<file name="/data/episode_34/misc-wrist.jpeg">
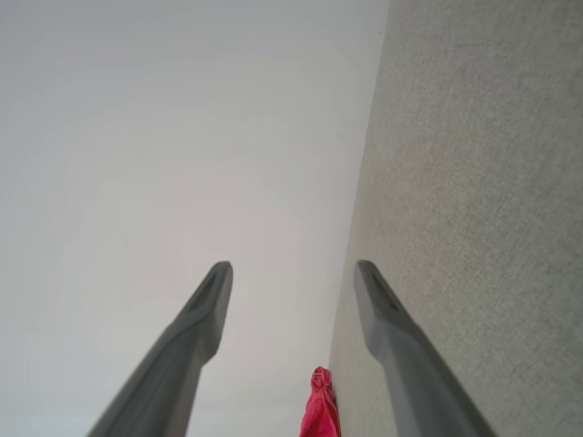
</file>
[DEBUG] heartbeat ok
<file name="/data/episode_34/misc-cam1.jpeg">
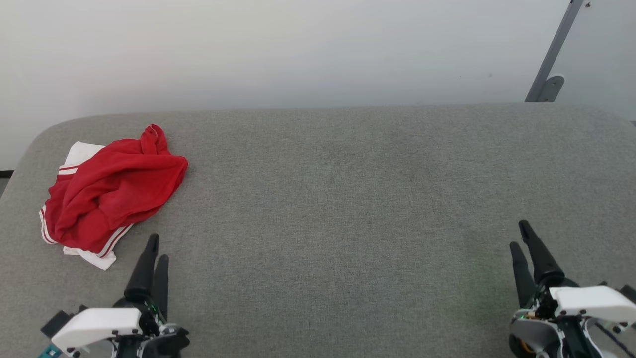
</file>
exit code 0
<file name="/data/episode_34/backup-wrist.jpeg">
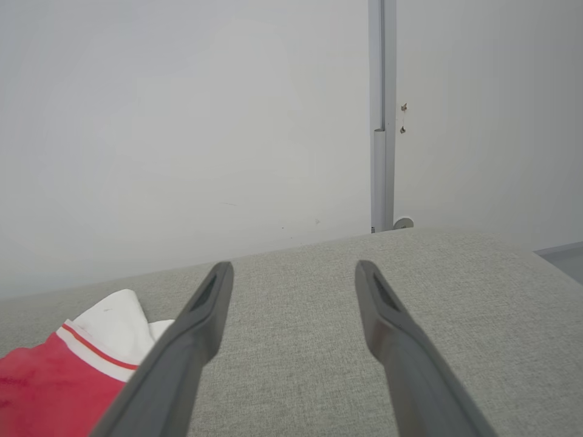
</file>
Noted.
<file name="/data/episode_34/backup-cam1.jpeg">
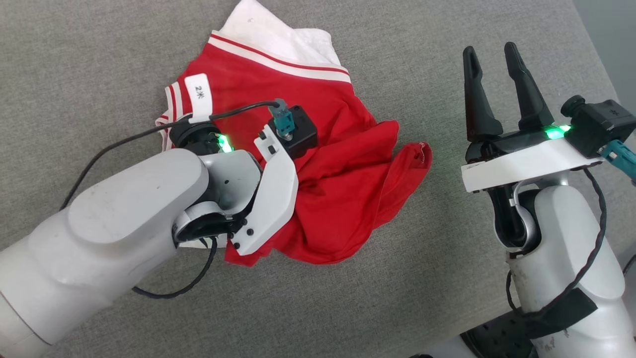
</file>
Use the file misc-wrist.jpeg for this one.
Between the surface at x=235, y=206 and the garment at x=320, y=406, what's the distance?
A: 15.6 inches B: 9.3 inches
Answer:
A
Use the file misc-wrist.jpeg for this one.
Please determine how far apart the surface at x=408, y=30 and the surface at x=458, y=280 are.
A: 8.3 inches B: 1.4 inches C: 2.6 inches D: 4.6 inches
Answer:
A
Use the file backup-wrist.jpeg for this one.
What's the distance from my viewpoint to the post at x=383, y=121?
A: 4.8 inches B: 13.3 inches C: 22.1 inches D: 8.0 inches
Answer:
C
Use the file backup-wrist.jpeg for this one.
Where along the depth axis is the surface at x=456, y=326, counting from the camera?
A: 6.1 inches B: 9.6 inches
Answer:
B
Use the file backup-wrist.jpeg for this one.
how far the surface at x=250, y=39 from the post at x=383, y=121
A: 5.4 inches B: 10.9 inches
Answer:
B
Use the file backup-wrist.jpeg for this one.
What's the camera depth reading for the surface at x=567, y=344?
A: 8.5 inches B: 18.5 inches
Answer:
A
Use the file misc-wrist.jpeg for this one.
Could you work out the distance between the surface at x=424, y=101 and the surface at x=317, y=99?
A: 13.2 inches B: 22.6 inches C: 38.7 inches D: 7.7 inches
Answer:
A
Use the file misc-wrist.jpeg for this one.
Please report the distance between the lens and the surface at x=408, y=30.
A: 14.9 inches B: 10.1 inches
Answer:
B
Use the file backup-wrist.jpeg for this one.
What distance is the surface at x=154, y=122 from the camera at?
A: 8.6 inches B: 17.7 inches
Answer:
B
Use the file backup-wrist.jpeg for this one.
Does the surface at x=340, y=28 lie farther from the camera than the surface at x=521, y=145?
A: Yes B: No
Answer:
B
